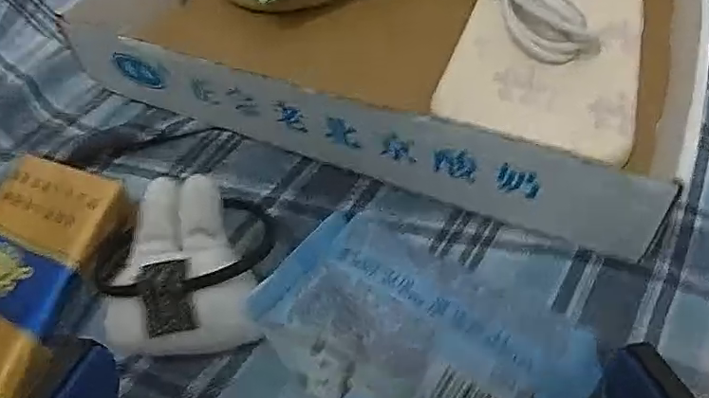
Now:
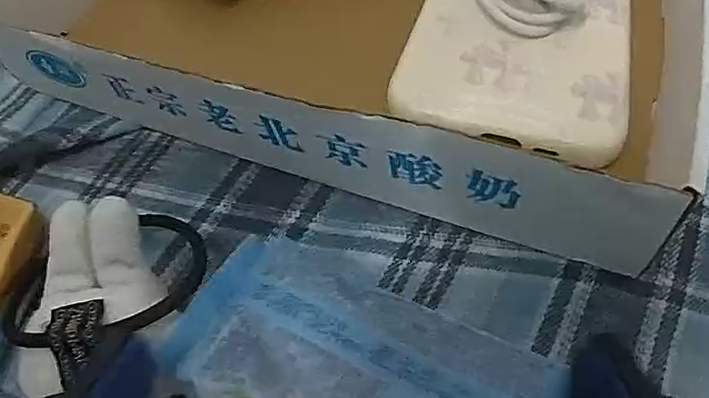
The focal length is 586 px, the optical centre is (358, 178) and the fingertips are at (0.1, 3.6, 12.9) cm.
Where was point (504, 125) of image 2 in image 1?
[529, 133]
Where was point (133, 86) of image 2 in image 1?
[214, 88]
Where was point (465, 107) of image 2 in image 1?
[496, 117]
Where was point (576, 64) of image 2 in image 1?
[591, 86]
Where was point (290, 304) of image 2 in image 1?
[369, 264]
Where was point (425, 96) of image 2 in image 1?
[463, 107]
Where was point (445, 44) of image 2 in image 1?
[480, 65]
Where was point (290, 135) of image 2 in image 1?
[351, 133]
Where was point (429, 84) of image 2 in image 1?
[466, 98]
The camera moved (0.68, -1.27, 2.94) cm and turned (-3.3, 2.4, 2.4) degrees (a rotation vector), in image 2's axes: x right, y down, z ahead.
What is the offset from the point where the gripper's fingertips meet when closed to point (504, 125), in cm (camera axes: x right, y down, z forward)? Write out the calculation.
In image 1: (529, 133)
Lens distortion: small
Corrected for the turn = (529, 133) rotated by (3.3, -2.4, -2.4) degrees = (501, 93)
Shift in y = 93 - 125 = -32 px
Pixels from centre = 93 - 178 = -85 px
Depth = (focal length · move down - pixels from centre · move ahead) / shift = (586 · (-1.27) - (-85) · 2.94) / (-32) = (-744.22 - (-249.9)) / (-32) = -494.32 / (-32) = 15.4 cm
Right of the camera = (x - centre x) · depth / focal length = (504 - 358) · 15.4 / 586 = 3.8 cm
Down from the camera = (y - centre y) · depth / focal length = (125 - 178) · 15.4 / 586 = -1.4 cm
Offset = (right, down, depth) - fingertips = (3.8, -1.4, 15.4) - (0.1, 3.6, 12.9) = (3.7, -5.0, 2.5) cm
Is that point where the fingertips would close? no
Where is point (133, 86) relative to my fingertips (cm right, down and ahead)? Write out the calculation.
In image 1: (214, 88)
Lens distortion: too large to triangulate
Estimated depth ≈ 16.1 cm
Right of the camera ≈ -6.6 cm
Down from the camera ≈ -2.7 cm
Offset = (right, down, depth) - fingertips = (-6.6, -2.7, 16.1) - (0.1, 3.6, 12.9) = (-6.7, -6.3, 3.2) cm
Is that point where the fingertips would close? no
